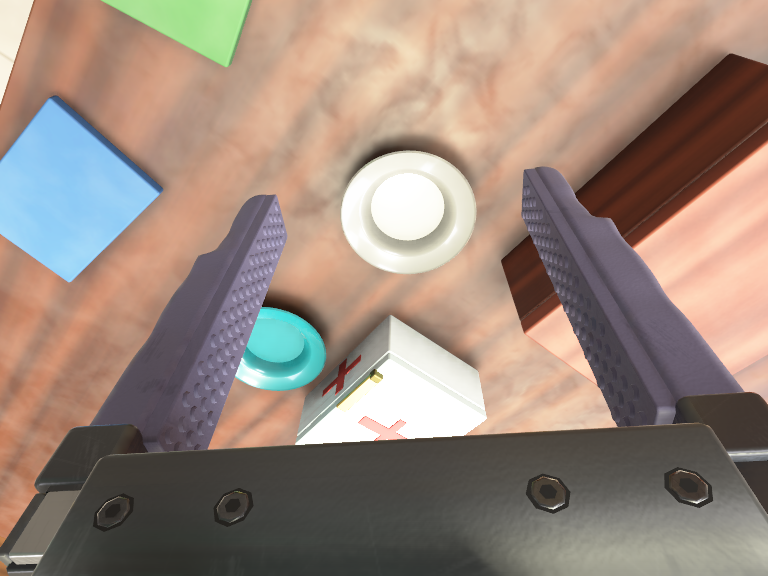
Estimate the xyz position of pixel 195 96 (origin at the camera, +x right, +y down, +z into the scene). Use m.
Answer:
(-0.129, -0.131, 0.334)

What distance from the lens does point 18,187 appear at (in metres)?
0.37

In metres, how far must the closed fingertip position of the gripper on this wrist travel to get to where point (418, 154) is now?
0.18

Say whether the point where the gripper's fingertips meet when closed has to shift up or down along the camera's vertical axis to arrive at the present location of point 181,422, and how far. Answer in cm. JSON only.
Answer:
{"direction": "down", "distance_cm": 5.3}

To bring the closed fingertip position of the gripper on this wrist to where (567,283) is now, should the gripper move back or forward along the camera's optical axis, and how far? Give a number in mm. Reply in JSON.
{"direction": "back", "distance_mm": 50}

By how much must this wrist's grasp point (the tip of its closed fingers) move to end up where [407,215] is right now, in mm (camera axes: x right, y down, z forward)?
(13, -27, 210)

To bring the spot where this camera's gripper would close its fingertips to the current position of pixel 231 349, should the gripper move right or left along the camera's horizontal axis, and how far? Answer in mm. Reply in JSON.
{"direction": "left", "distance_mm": 41}

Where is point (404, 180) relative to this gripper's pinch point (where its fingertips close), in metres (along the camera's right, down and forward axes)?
(0.010, -0.051, 0.194)

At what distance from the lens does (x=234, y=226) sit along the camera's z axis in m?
0.15

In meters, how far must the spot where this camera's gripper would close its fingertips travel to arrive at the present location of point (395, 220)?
0.21

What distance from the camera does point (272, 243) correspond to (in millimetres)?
154

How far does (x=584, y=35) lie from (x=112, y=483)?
0.34m

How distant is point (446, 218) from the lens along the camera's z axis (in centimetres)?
37.1

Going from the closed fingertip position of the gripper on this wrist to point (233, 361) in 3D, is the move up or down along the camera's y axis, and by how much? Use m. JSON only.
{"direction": "down", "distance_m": 0.046}

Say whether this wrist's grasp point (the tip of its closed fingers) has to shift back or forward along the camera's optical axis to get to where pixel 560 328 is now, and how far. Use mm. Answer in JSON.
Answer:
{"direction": "forward", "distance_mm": 155}

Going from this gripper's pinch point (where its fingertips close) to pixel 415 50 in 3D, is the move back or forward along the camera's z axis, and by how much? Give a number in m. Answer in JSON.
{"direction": "forward", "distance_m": 0.148}

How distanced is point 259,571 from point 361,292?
0.37 metres

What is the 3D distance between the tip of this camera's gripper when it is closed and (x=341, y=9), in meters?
0.20

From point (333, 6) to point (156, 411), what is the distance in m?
0.29

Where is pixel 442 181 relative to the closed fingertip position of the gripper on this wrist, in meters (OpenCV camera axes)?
(0.036, -0.047, 0.181)
